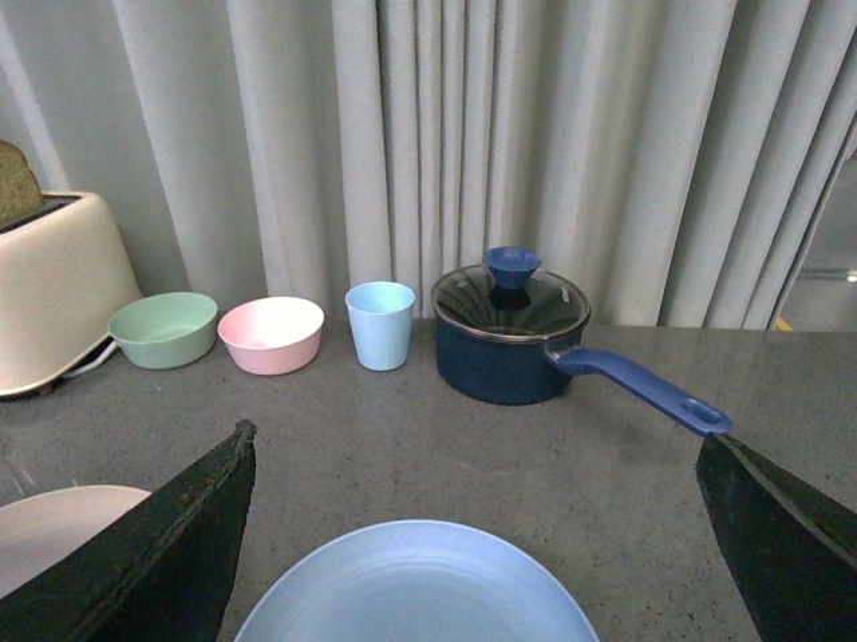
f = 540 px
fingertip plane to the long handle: 10.1 inches
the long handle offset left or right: Right: 6.6 inches
